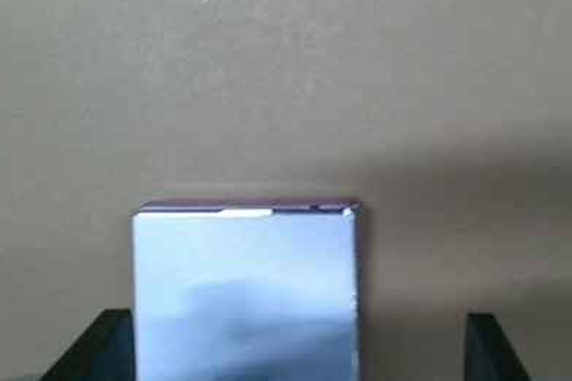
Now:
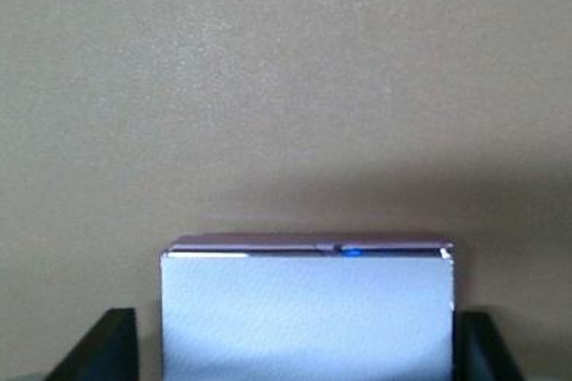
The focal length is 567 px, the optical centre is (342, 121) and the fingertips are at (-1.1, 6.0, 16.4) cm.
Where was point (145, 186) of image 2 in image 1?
[121, 162]
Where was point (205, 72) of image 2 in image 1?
[168, 72]
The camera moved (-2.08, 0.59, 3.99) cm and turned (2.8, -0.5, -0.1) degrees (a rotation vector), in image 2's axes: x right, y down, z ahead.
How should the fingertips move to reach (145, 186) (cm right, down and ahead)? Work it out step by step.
Same point in image 1: (121, 162)
Lens distortion: small
Corrected for the turn = (121, 162) rotated by (-2.8, 0.5, 0.1) degrees = (126, 189)
Shift in x = 126 − 145 = -19 px
Pixels from centre = 126 − 342 = -216 px
Depth = (focal length × move right − pixels from centre × move ahead) / shift = (567 × (-2.08) − (-216) × 3.99) / (-19) = (-1179.36 − (-861.84)) / (-19) = -317.52 / (-19) = 16.7 cm
Right of the camera = (x − centre x) × depth / focal length = (145 − 342) × 16.7 / 567 = -5.8 cm
Down from the camera = (y − centre y) × depth / focal length = (186 − 121) × 16.7 / 567 = 1.9 cm
Offset = (right, down, depth) − fingertips = (-5.8, 1.9, 16.7) − (-1.1, 6.0, 16.4) = (-4.7, -4.1, 0.3) cm
Is that point where the fingertips would close? no
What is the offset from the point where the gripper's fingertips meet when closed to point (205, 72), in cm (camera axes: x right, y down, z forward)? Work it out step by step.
Same point in image 1: (168, 72)
Lens distortion: small
Corrected for the turn = (168, 72) rotated by (-2.8, 0.5, 0.1) degrees = (174, 100)
Shift in x = 174 − 205 = -31 px
Pixels from centre = 174 − 342 = -168 px
Depth = (focal length × move right − pixels from centre × move ahead) / shift = (567 × (-2.08) − (-168) × 3.99) / (-31) = (-1179.36 − (-670.32)) / (-31) = -509.04 / (-31) = 16.4 cm
Right of the camera = (x − centre x) × depth / focal length = (205 − 342) × 16.4 / 567 = -4.0 cm
Down from the camera = (y − centre y) × depth / focal length = (72 − 121) × 16.4 / 567 = -1.4 cm
Offset = (right, down, depth) − fingertips = (-4.0, -1.4, 16.4) − (-1.1, 6.0, 16.4) = (-2.9, -7.4, 0.0) cm
Is that point where the fingertips would close? no
